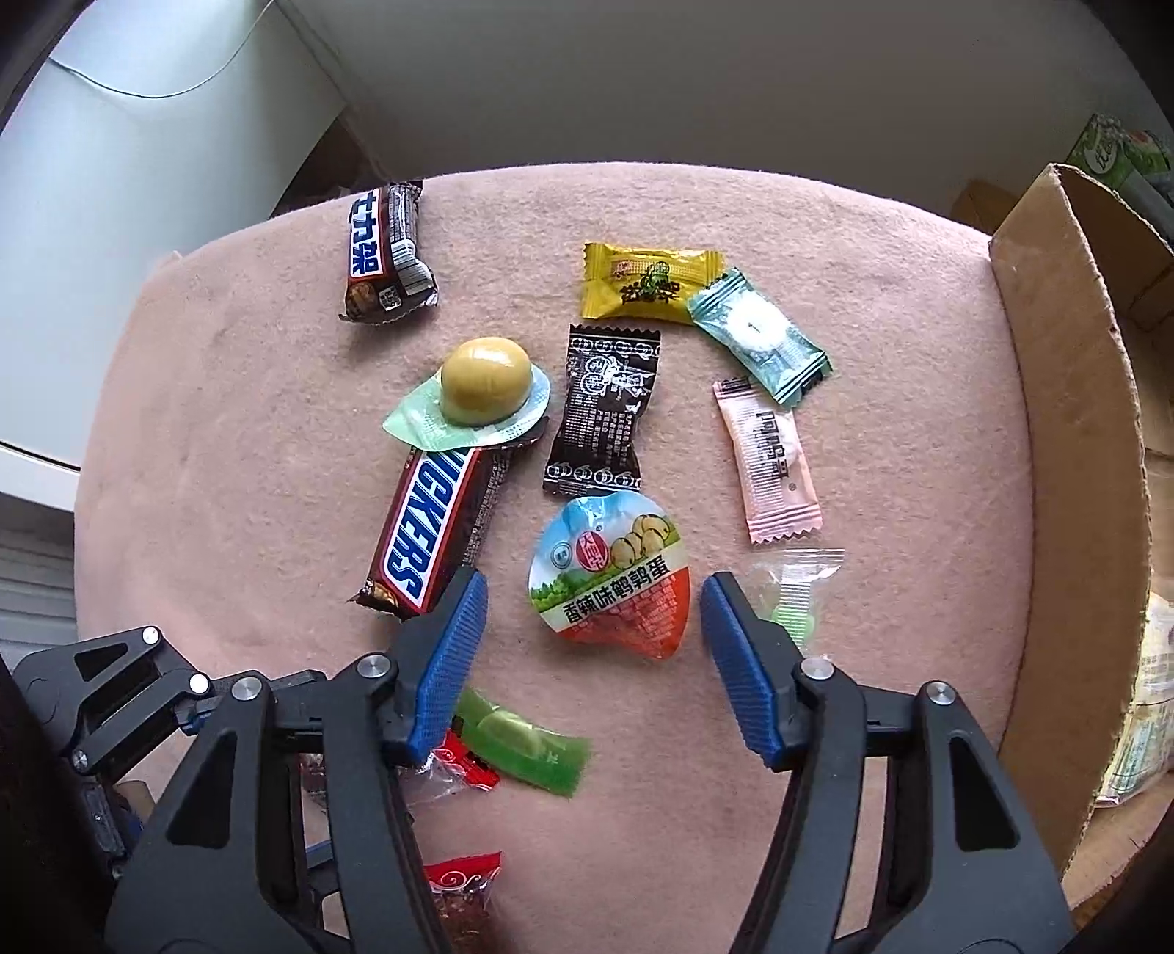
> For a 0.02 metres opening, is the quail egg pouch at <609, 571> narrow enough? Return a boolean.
false
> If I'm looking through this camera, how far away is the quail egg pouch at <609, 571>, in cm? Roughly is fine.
11 centimetres
